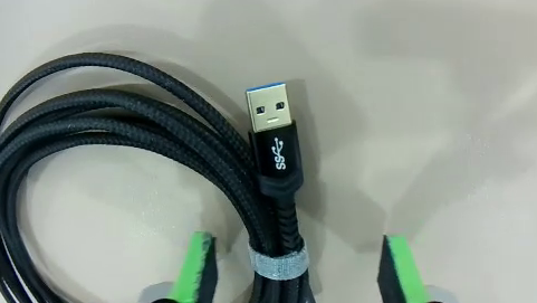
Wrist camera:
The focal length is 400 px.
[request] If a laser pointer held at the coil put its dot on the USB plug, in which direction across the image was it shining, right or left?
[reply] right
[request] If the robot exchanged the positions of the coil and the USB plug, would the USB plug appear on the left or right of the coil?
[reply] left
